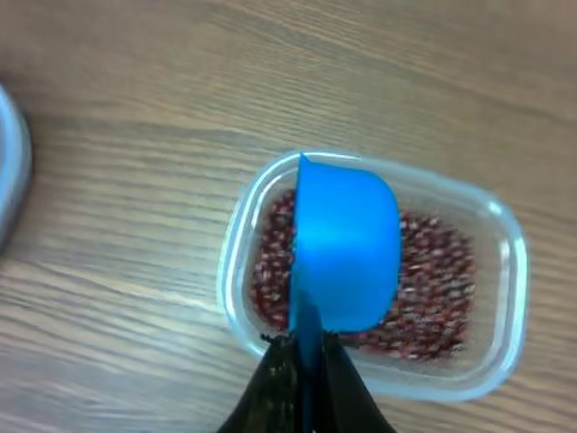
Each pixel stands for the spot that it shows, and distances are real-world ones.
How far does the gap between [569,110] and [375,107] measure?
0.168 meters

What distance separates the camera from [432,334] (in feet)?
0.745

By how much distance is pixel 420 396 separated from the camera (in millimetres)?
187

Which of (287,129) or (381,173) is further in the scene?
(287,129)

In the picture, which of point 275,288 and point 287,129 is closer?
point 275,288

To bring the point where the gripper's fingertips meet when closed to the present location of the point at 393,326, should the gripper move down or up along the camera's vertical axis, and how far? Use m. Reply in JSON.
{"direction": "down", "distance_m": 0.032}

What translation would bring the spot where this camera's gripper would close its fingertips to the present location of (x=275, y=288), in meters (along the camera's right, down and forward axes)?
(-0.014, 0.007, 0.130)

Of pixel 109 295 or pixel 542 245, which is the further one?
pixel 542 245

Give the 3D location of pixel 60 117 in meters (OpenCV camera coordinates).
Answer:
(-0.156, -0.068, 0.279)

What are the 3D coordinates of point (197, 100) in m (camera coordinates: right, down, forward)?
(-0.065, -0.084, 0.287)

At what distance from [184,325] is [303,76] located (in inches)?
7.77

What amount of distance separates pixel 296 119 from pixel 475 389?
207 mm

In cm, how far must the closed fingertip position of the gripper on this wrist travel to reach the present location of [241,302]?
10.2

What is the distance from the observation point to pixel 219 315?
258 mm

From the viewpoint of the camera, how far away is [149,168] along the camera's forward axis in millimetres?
275

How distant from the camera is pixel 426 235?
240 millimetres

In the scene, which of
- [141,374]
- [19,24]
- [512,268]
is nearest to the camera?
[512,268]

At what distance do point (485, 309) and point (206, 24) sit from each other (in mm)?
279

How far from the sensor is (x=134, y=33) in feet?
0.968

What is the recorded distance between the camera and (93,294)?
25.7 centimetres

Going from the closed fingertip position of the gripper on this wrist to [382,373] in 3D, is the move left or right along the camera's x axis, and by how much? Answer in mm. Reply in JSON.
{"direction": "right", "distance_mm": 40}

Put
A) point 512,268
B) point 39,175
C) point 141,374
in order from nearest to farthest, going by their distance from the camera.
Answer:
point 512,268 → point 141,374 → point 39,175

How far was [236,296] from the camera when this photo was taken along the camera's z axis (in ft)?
0.629

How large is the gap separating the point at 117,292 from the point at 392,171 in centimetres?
18.8

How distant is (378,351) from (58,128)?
0.844 feet

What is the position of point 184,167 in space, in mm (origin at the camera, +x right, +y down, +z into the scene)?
(-71, -34, 276)

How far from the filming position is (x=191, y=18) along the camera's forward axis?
30.0cm
